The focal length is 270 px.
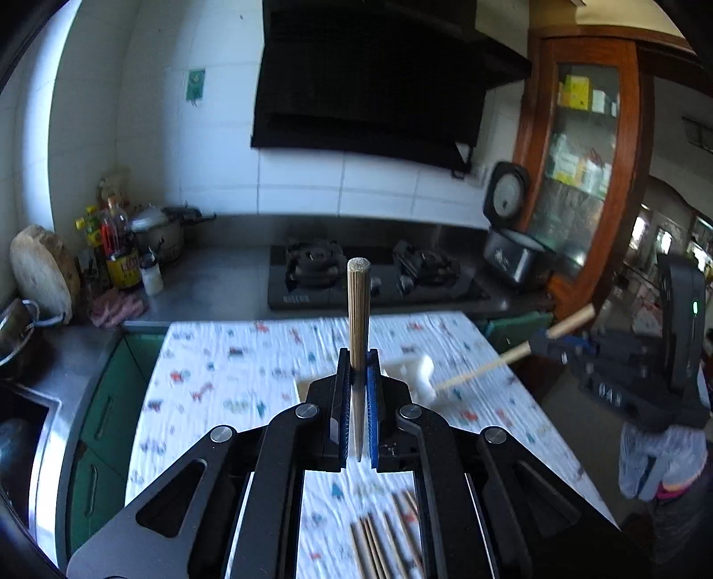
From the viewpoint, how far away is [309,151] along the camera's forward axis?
0.937 metres

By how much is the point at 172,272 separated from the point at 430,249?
97.1cm

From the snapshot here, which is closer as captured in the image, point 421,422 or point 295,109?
point 421,422

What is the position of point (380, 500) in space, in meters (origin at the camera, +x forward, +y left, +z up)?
(0.306, -0.030, -0.304)

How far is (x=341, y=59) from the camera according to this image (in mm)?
694

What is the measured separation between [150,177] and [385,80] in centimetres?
96.7

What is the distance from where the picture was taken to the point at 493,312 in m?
0.847

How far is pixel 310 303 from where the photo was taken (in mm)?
740

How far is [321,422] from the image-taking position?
0.242ft

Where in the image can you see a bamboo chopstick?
(358, 307)

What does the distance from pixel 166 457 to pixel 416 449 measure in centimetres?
45.0

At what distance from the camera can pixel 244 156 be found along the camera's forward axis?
0.878 metres

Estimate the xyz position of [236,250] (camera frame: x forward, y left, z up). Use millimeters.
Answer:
(964, 466, 140)

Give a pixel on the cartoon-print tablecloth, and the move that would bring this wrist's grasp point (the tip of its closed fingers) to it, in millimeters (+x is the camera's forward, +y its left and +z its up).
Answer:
(223,392), offset (301, 249, -156)

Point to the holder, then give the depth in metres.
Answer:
(421, 374), 0.394 metres

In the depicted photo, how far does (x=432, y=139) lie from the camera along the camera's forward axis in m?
0.967

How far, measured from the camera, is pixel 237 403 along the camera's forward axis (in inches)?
16.48

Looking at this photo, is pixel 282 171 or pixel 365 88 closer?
pixel 365 88

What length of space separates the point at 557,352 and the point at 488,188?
103.6 centimetres

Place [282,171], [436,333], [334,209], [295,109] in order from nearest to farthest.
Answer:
[436,333] → [295,109] → [282,171] → [334,209]
